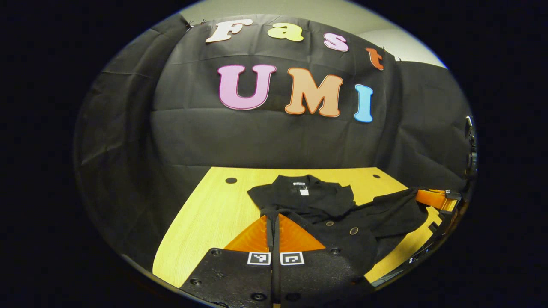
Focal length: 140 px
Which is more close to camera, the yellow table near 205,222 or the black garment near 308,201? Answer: The yellow table.
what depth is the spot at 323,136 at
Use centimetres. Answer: About 72.6 cm.
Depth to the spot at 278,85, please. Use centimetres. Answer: About 62.0 cm.
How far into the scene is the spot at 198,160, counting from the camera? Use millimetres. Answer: About 672 mm.
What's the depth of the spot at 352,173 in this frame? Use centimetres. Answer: About 68.3 cm.
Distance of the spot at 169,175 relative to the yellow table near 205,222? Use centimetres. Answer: About 58.8 cm.
